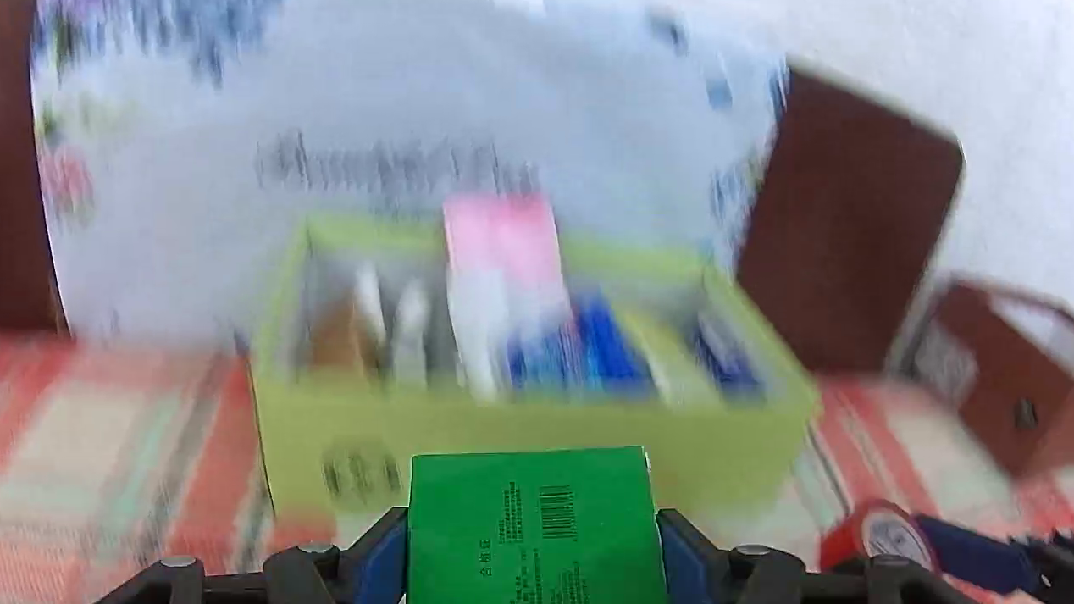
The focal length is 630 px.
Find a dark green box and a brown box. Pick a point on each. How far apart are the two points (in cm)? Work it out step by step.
Dark green box: at (535, 574), depth ≈ 12.5 cm
Brown box: at (1043, 388), depth ≈ 40.1 cm
Difference across the image ≈ 42.8 cm
Depth difference = 40.1 − 12.5 = 27.6 cm
Straight-line distance = √(difference across the image² + depth difference²) = √(42.8² + 27.6²) = 50.9 cm
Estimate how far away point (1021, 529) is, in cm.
38.2
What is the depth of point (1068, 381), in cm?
37.6
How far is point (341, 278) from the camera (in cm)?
38.8
